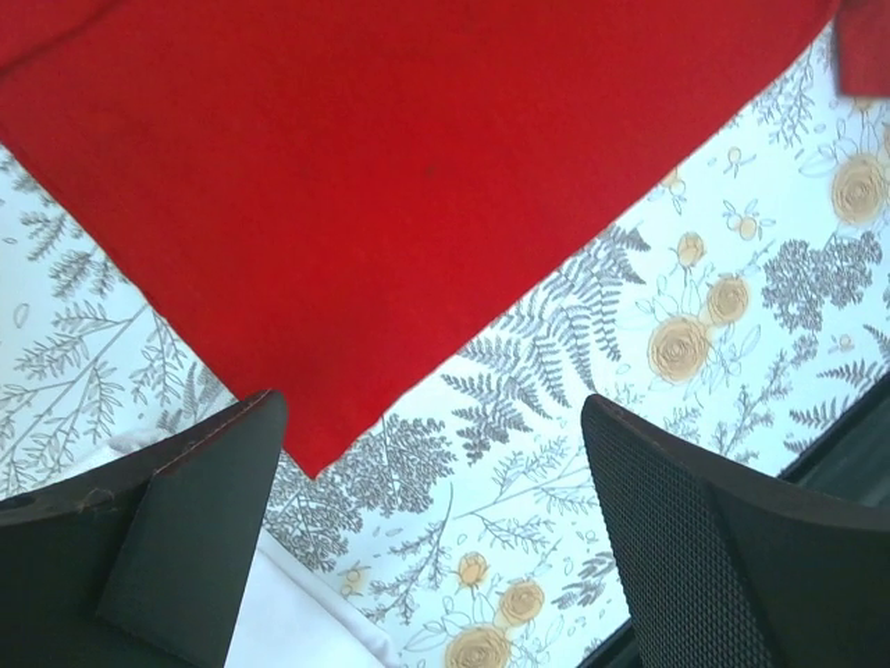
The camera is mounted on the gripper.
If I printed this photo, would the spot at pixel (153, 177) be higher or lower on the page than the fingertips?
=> higher
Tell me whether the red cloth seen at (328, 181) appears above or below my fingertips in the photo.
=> above
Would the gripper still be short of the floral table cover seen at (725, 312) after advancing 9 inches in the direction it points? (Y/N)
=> N
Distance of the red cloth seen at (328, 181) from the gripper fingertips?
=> approx. 15.7 centimetres
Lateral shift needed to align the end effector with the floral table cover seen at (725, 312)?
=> right: 17.1 centimetres
